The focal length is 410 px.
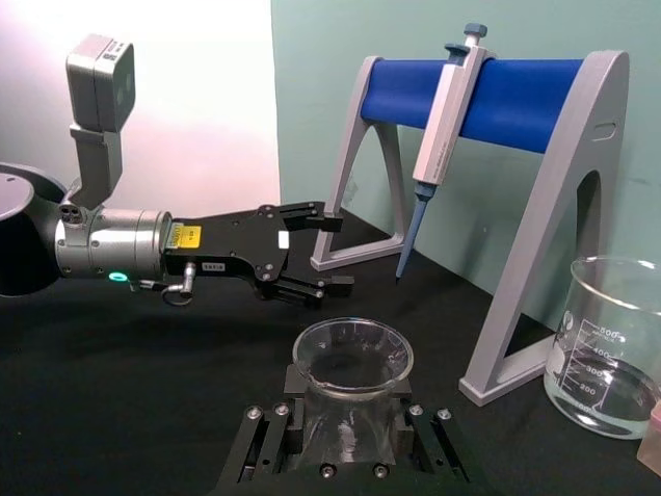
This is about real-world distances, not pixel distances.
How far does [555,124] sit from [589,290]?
122 mm

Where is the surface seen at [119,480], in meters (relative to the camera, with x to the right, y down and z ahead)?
(-0.144, 0.159, 0.275)

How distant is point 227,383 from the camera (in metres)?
0.362

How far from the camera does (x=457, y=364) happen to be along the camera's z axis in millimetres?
391

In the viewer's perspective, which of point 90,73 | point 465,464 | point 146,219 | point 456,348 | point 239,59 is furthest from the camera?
point 239,59

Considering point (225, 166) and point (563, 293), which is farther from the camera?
point (225, 166)

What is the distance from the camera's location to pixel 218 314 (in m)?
0.460

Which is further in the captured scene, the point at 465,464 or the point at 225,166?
the point at 225,166

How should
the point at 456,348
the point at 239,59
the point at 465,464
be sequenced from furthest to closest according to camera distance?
the point at 239,59, the point at 456,348, the point at 465,464

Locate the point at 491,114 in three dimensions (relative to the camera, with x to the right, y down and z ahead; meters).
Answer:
(0.135, -0.112, 0.345)

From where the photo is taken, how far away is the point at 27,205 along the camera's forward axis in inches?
11.23

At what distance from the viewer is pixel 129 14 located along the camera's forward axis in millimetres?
824

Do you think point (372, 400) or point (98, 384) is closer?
point (372, 400)

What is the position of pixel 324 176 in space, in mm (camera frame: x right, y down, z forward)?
(-12, -150, 856)

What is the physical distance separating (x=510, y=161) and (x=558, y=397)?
25.3 cm

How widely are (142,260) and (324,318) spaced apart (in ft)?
0.694

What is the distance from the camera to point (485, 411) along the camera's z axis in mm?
338

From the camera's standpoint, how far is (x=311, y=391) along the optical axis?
0.152 meters

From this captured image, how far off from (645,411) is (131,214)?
16.15 inches

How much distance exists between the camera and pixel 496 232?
1.624 ft

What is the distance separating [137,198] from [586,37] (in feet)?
3.039

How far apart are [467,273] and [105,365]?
435 mm

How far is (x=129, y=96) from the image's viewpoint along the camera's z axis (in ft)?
0.804
